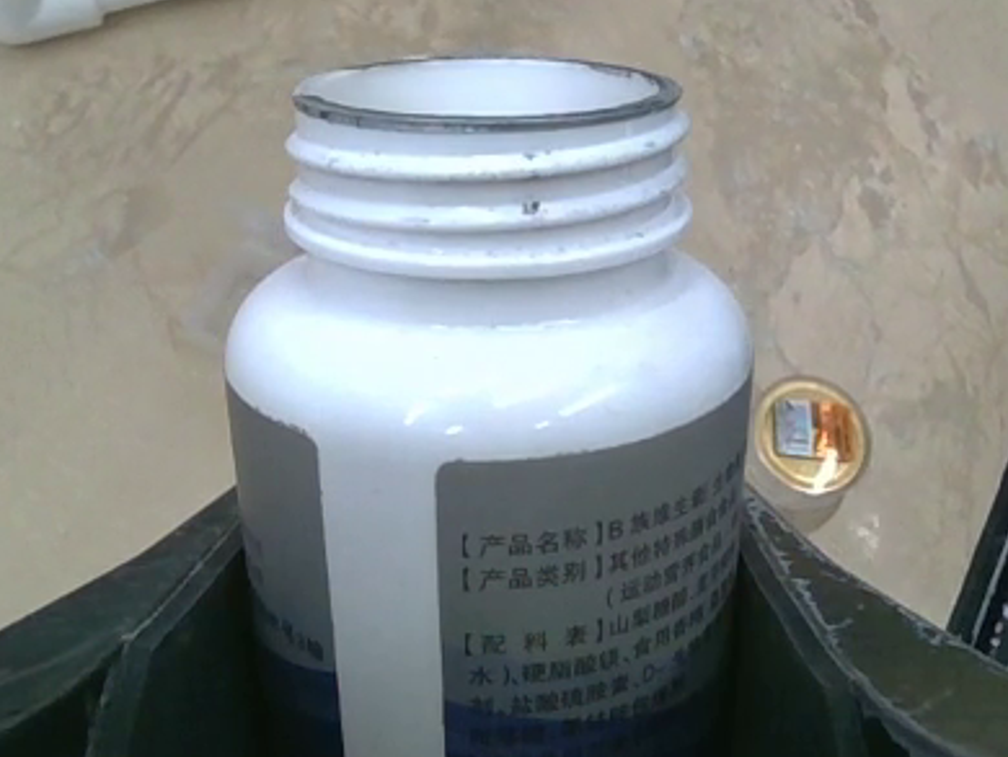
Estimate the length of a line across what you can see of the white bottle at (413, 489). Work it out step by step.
Real size: about 4.5 cm
Edges: (239, 489), (737, 489)
Size in pixels = 737 - 239 = 498 px
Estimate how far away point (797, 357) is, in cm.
46.4
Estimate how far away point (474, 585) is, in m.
0.09
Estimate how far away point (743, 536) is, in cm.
11.6
